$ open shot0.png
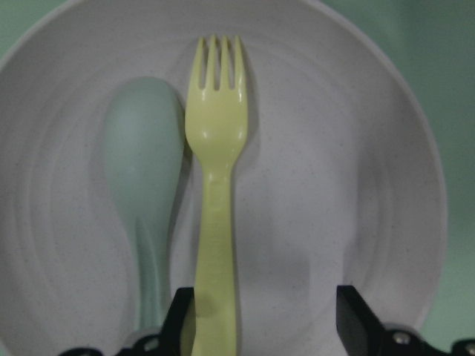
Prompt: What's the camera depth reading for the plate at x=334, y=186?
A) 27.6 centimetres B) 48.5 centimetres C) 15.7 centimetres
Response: C)

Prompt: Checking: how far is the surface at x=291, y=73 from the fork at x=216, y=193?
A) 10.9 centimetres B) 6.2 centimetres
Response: B)

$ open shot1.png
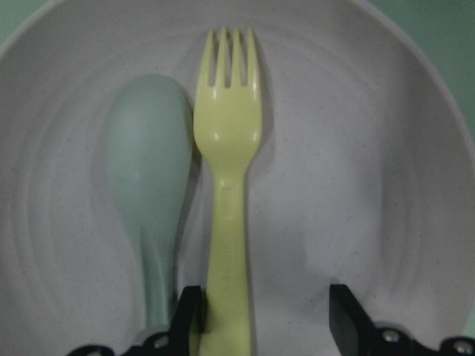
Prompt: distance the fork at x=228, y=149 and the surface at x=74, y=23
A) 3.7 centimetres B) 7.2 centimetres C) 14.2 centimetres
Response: B)

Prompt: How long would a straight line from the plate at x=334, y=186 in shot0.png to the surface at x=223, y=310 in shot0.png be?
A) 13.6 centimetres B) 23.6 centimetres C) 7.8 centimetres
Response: C)

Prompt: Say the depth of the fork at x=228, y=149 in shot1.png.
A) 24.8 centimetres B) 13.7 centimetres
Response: B)

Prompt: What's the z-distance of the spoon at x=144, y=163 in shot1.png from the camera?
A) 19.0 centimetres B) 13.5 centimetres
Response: B)

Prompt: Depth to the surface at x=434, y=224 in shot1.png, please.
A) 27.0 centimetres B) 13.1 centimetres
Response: B)

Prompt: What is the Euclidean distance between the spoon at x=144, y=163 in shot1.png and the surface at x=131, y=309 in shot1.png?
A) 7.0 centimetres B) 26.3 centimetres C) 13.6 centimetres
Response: A)

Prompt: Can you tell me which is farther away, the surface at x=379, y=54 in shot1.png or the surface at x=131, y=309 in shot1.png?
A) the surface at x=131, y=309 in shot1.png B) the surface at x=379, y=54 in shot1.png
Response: A)

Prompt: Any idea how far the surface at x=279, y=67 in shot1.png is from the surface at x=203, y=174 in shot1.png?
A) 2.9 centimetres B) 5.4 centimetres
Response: B)

